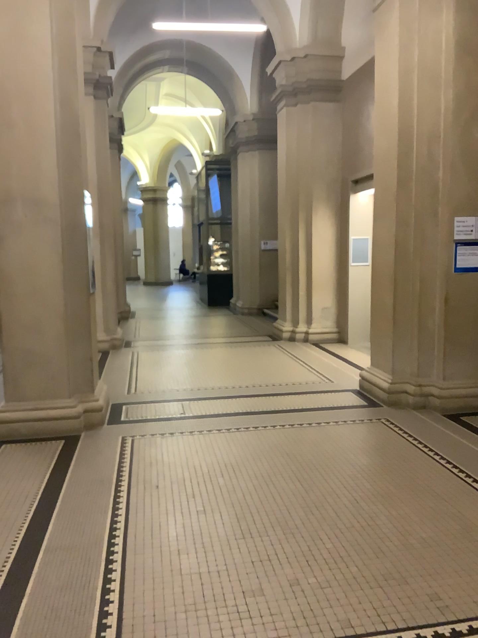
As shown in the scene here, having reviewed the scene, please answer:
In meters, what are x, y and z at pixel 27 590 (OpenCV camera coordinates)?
(-0.96, 1.26, 2.43)

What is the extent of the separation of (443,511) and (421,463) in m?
0.68

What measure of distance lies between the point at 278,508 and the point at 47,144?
3.32 m

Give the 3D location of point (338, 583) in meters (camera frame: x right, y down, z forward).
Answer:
(0.46, 1.24, 2.45)

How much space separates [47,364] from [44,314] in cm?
43

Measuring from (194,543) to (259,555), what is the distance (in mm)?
355

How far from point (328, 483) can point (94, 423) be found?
2212 mm

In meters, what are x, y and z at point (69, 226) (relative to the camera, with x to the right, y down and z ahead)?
(-1.44, -0.73, 4.59)

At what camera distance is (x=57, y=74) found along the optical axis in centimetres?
438

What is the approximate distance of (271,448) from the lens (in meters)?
4.13

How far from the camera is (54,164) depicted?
173 inches

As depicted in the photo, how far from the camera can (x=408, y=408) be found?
16.1 ft

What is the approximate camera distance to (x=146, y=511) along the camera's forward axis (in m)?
3.15

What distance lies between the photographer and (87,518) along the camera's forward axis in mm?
3068

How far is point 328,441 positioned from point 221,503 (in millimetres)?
1325

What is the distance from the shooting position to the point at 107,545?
278 centimetres

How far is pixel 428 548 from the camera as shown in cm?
273

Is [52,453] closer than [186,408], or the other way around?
[52,453]

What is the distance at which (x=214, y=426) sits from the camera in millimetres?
4648
